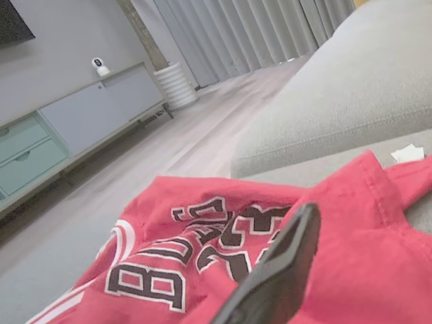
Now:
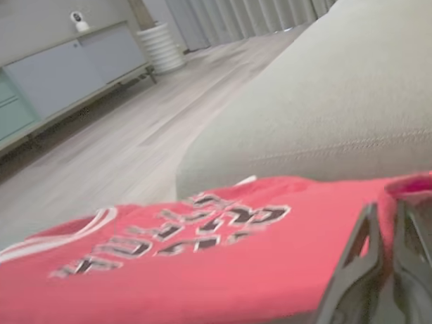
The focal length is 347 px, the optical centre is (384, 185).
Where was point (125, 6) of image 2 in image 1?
[141, 50]
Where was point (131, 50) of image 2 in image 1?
[149, 89]
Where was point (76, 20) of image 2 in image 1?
[97, 65]
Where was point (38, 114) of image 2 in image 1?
[69, 151]
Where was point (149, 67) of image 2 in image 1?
[165, 104]
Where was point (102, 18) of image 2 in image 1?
[120, 62]
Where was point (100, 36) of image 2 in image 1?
[121, 77]
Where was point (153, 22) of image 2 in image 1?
[167, 63]
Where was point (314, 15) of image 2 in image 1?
[315, 44]
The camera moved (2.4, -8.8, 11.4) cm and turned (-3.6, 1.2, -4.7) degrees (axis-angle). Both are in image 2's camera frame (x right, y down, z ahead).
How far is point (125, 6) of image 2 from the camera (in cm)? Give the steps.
In image 1: (141, 50)
Lens distortion: too large to triangulate
Depth ≈ 282.1 cm
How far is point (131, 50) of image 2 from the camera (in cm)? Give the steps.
In image 1: (149, 89)
Lens distortion: too large to triangulate
Depth ≈ 252.8 cm
